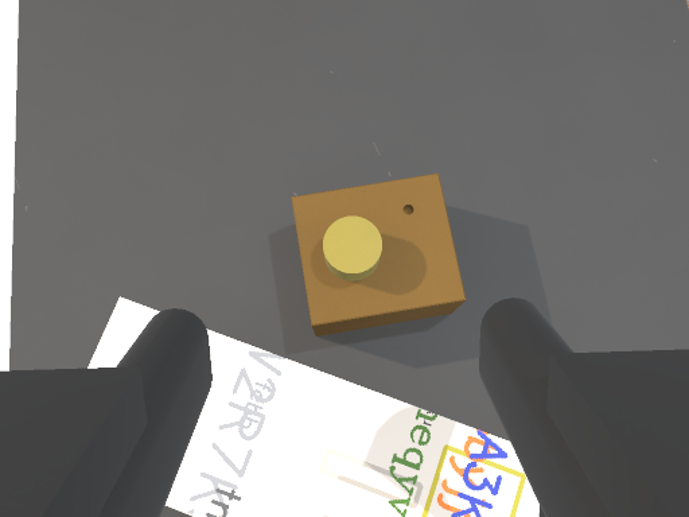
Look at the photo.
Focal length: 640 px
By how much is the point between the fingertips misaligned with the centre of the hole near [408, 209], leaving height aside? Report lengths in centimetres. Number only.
7
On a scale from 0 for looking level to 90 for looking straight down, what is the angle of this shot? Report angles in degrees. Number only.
76
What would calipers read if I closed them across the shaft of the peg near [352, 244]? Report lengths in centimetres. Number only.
2
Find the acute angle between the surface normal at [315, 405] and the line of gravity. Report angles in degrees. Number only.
0
